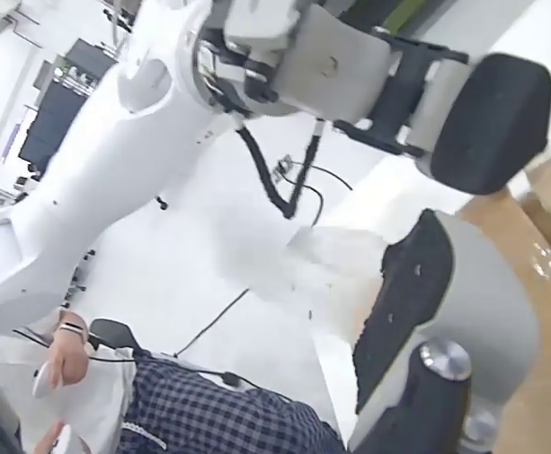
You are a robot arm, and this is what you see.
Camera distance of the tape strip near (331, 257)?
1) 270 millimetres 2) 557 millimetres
2
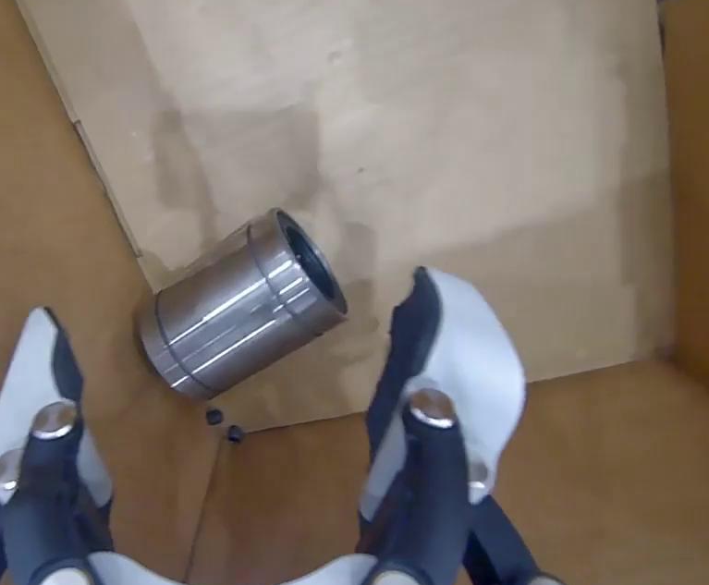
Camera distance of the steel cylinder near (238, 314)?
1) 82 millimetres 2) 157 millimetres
2
